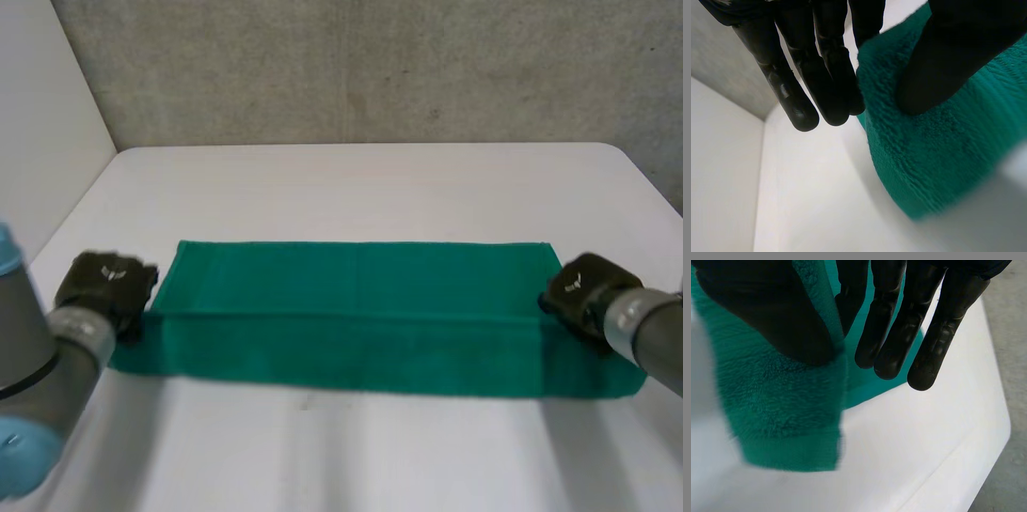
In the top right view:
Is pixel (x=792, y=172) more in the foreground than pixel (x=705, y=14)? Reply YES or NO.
YES.
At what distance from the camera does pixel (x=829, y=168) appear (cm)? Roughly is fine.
It's about 30 centimeters away.
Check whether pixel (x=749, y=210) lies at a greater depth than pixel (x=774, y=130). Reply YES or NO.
NO.
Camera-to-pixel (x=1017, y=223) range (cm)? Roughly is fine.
Approximately 13 centimeters.
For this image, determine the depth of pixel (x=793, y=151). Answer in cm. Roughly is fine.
About 42 centimeters.
